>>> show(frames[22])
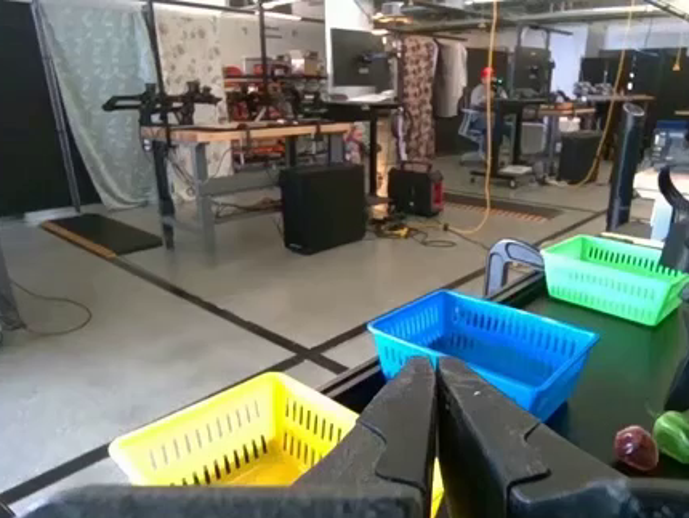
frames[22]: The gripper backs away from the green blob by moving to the left.
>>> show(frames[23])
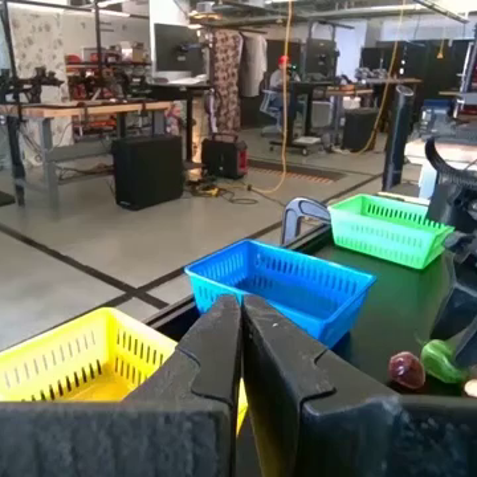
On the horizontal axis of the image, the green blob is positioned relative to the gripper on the right.
